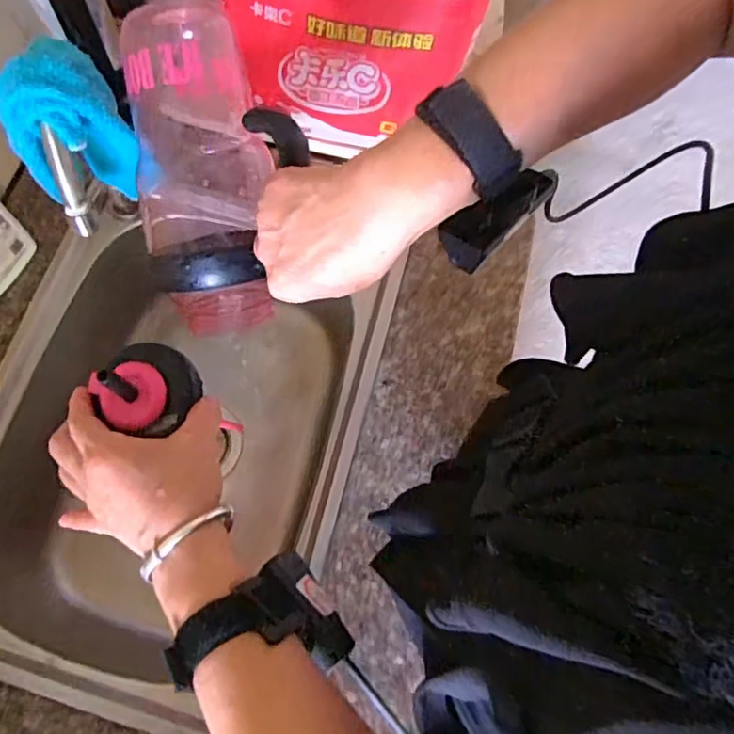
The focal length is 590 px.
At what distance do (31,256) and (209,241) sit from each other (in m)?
0.246

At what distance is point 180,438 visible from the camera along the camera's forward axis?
347mm

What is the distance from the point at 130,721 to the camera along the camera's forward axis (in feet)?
1.663

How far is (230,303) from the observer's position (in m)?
0.424

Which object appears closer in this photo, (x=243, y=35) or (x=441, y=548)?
(x=441, y=548)

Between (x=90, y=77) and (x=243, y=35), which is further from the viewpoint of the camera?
(x=243, y=35)

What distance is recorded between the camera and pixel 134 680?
530 millimetres

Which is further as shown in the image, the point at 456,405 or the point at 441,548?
the point at 456,405

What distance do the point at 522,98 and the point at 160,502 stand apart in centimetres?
28.3

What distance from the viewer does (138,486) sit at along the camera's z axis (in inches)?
12.71

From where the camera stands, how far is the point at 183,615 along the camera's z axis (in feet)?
0.974

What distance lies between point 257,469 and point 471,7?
557 millimetres

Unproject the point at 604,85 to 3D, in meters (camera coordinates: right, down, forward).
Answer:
(0.114, -0.138, 0.293)

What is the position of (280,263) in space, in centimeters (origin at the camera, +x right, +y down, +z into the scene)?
(-5.1, -6.0, 33.7)

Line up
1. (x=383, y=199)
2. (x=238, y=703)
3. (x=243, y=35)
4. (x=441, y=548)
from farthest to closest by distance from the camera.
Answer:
1. (x=243, y=35)
2. (x=441, y=548)
3. (x=383, y=199)
4. (x=238, y=703)

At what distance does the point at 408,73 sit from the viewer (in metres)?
0.550

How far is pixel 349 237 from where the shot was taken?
12.61 inches

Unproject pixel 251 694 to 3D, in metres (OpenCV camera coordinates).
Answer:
(-0.055, 0.150, 0.278)

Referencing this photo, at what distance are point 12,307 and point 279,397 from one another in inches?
13.40

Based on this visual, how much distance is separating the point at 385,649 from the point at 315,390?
1.170 ft

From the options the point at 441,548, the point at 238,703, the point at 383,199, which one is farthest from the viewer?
the point at 441,548

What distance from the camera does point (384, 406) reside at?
60.7 centimetres

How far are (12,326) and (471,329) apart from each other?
1.604ft
